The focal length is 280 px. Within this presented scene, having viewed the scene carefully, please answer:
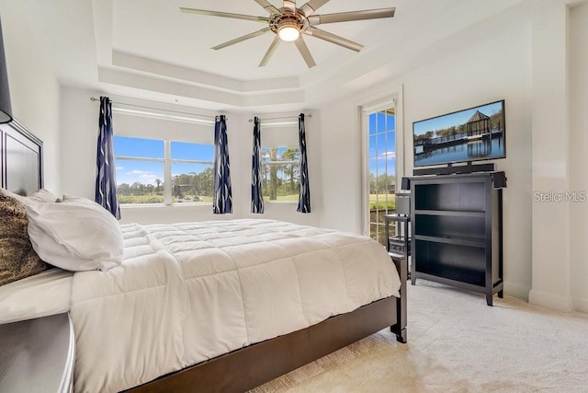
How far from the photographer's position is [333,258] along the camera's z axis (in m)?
1.71

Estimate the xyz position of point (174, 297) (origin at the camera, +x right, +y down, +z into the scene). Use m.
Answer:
(-0.50, 0.42, 1.17)

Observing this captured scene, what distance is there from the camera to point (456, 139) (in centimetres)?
298

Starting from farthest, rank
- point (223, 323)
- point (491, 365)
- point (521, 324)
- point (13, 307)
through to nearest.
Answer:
point (521, 324)
point (491, 365)
point (223, 323)
point (13, 307)

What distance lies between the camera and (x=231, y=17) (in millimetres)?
2176

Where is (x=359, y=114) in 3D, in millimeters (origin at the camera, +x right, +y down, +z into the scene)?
(1033, -1285, 4434)

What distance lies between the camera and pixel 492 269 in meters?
2.60

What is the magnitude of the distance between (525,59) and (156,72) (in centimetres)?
430

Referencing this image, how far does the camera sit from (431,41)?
2910mm

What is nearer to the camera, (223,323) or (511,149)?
(223,323)

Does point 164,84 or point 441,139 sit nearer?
point 441,139

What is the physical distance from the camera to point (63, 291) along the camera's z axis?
1.01m

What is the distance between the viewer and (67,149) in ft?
12.8

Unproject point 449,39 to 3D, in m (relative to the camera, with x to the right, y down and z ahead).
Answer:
(1.57, -1.59, 2.85)

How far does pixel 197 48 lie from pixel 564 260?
14.5 feet

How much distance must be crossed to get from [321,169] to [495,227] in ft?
9.43

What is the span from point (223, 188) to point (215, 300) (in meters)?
3.90

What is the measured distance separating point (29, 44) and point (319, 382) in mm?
3287

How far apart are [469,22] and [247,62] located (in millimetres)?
2690

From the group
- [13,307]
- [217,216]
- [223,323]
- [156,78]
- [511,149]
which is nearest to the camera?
[13,307]

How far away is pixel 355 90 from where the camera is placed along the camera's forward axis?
4234 mm

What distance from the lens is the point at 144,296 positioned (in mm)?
1121

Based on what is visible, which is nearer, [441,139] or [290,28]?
[290,28]
